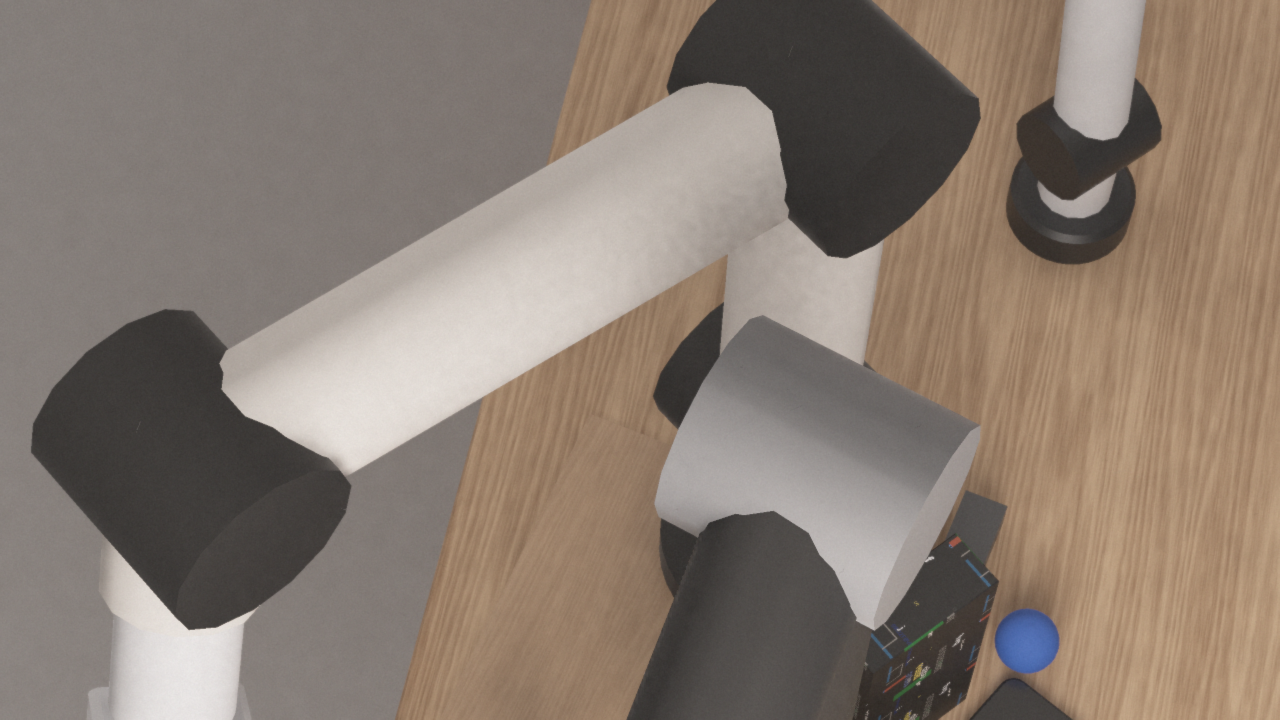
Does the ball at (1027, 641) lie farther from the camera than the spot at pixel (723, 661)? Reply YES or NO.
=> YES
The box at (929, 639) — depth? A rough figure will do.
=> Estimated at 6 feet.
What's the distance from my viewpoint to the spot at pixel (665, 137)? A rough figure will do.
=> Roughly 5 feet.
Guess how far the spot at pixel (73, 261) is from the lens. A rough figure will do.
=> Its depth is about 10 feet.
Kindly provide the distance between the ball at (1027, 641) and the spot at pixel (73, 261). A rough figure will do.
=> That's roughly 5 feet.
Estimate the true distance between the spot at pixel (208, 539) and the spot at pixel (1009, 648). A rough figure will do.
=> About 2 feet.
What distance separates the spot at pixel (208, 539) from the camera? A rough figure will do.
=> It's about 5 feet away.
